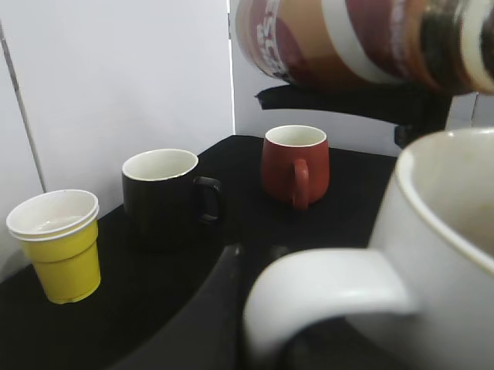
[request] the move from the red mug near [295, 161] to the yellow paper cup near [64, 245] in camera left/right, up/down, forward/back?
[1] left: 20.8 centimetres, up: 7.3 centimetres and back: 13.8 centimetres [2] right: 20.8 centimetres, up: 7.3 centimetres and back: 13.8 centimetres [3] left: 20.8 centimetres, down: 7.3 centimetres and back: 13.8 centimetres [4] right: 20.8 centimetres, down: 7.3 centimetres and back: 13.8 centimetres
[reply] [3]
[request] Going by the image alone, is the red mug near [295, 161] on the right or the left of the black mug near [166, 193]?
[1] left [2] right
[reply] [2]
